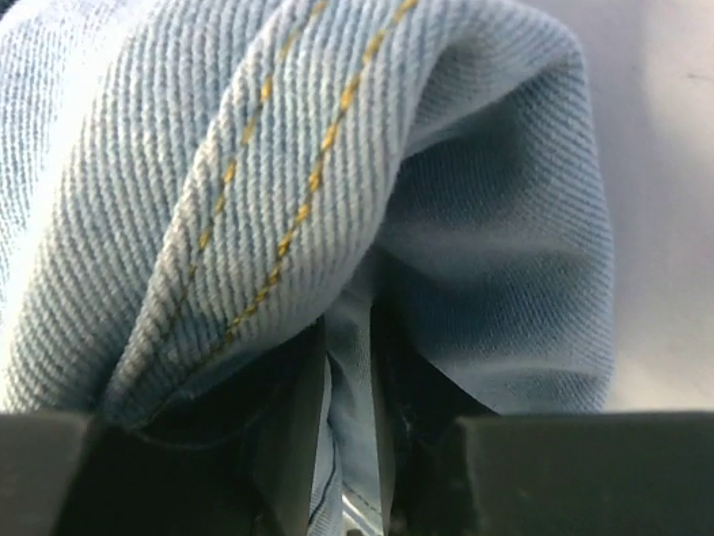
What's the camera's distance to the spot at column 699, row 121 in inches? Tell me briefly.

3.0in from the camera.

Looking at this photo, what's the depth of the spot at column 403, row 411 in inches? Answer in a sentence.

It's roughly 3.2in from the lens.

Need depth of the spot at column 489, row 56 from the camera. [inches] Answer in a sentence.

It's 2.9in away.

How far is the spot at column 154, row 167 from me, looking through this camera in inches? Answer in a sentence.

The spot at column 154, row 167 sits about 2.8in away.

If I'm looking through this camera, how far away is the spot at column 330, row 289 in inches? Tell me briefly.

3.2in from the camera.

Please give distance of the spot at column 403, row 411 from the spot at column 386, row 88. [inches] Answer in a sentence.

The distance is about 1.8in.

